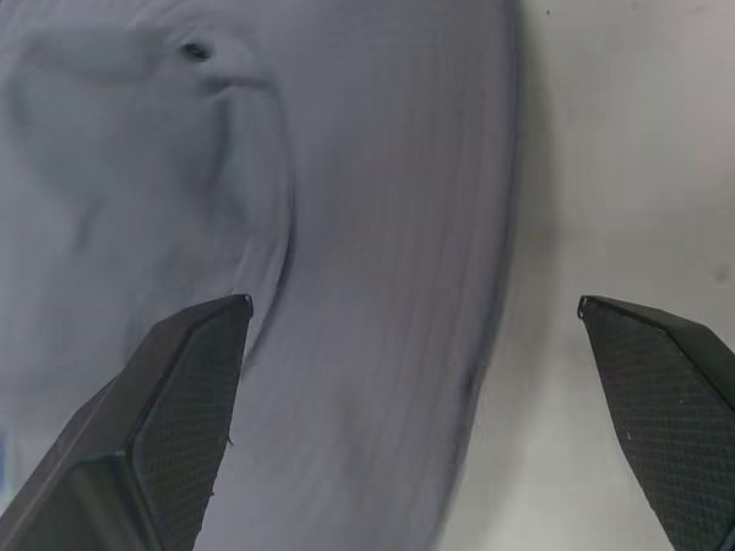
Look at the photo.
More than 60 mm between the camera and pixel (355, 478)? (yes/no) yes
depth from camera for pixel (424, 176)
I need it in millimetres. The depth is 124 mm.
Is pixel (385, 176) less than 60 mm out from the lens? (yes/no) no
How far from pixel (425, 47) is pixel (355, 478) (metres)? I get 0.114 m.
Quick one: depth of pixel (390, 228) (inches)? That's 5.0 in.
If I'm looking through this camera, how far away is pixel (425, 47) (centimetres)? It's 12.5 cm away.
